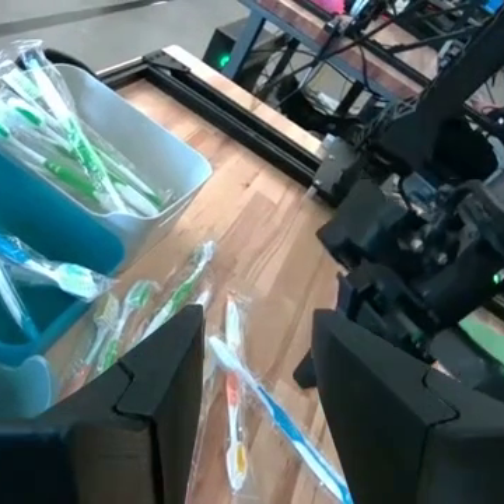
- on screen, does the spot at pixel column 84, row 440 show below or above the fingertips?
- In the photo, the spot at pixel column 84, row 440 is below the fingertips.
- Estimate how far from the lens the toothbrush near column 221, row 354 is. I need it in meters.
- The depth is 0.381 m.
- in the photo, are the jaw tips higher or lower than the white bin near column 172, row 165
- In the photo, the jaw tips appear lower than the white bin near column 172, row 165.
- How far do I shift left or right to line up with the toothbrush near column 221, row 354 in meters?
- Best guess: 0.007 m to the left.
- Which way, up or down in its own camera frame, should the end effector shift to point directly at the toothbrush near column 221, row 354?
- It has to go down to point at the toothbrush near column 221, row 354.
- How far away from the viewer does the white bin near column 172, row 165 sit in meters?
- It's 0.467 m away.
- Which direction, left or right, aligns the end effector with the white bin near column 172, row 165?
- Should be left.
